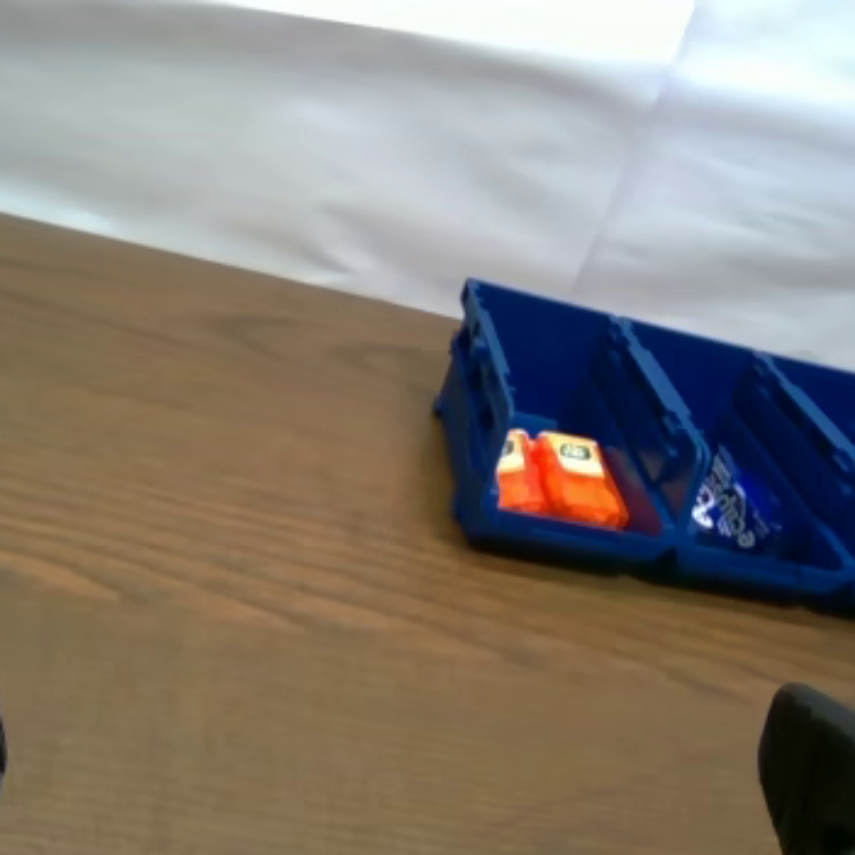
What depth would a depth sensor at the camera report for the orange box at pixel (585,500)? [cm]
39.9 centimeters.

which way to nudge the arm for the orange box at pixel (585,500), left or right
Right.

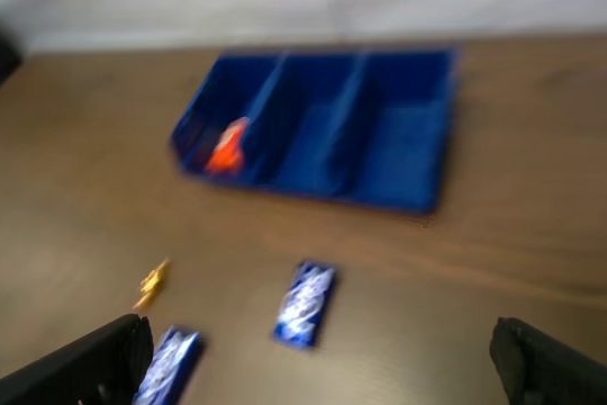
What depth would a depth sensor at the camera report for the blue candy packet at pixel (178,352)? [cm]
34.7 centimeters.

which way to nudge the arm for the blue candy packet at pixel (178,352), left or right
Left.

